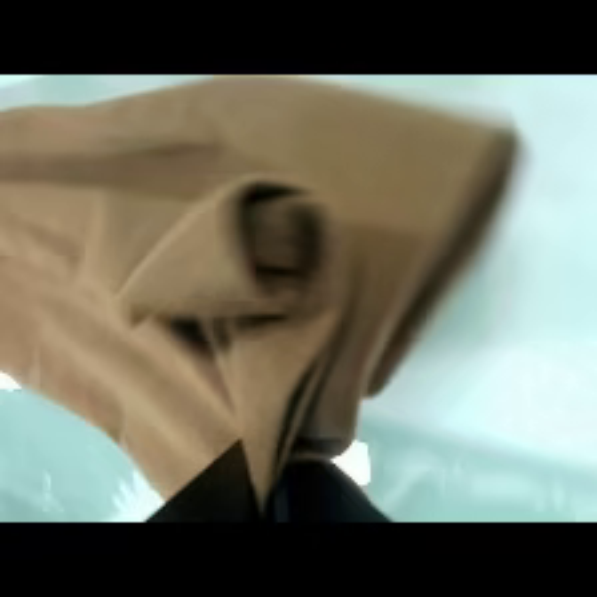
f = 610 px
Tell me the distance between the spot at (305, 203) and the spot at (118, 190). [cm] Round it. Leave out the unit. 8
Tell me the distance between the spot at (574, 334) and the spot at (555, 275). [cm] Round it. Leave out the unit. 2
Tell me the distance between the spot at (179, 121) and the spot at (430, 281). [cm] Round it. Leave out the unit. 12
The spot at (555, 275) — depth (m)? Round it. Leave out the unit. 0.19
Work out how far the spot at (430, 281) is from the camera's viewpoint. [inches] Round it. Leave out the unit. 9
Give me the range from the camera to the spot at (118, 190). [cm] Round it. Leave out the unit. 26
